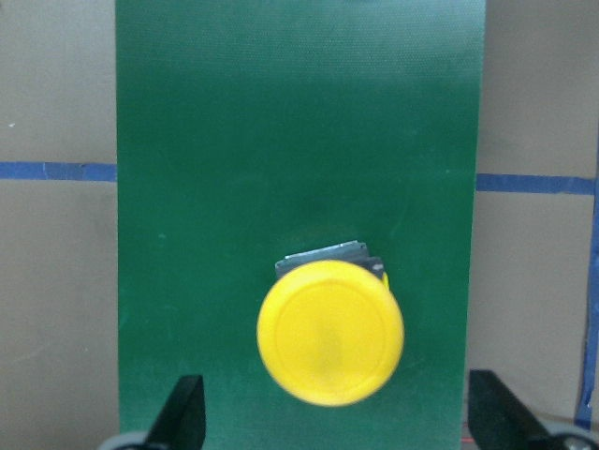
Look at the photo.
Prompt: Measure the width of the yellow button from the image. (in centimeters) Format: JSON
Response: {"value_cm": 4.9}

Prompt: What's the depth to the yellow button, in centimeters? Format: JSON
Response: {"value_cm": 14.4}

